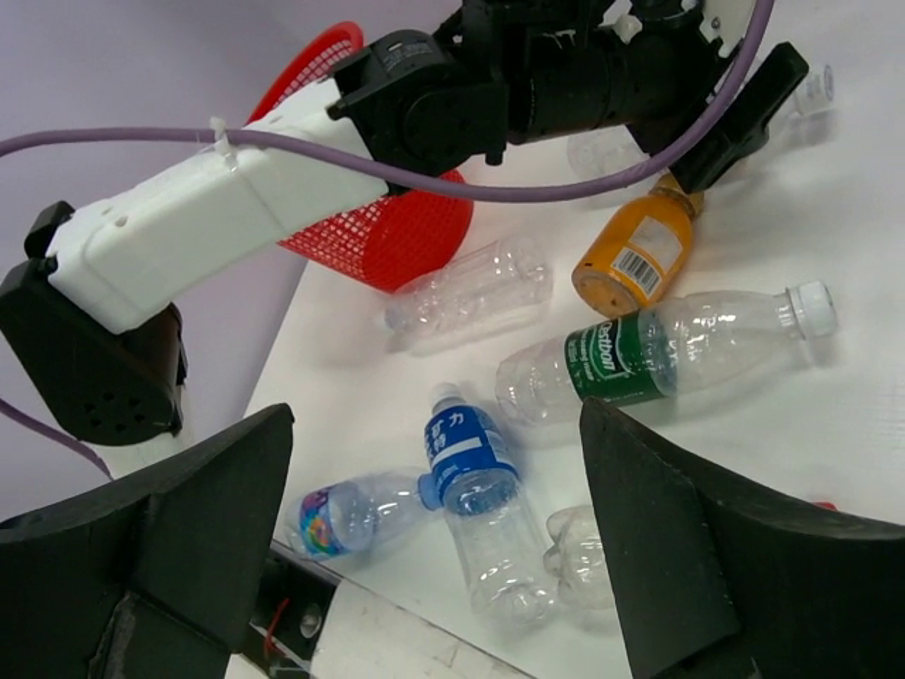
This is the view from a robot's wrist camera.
Q1. How far does the colourful blue label seen at (463, 442) lie from the point of view of this shot?
A1. roughly 432 millimetres

Q2. How far does the blue-labelled bottle seen at (491, 522) lie from the point of view of this shot?
A2. roughly 430 millimetres

Q3. How far does the orange-filled bottle seen at (642, 248) lie from the point of view of this shot?
A3. roughly 393 millimetres

Q4. How far does the green label seen at (604, 357) lie from the point of view of this shot?
A4. roughly 372 millimetres

Q5. Roughly how far is the colourful blue label seen at (463, 442) from the green label seen at (604, 357) in the actual scene?
A5. roughly 129 millimetres

Q6. Before I go further, how long is the blue-labelled bottle seen at (491, 522)?
A6. roughly 205 millimetres

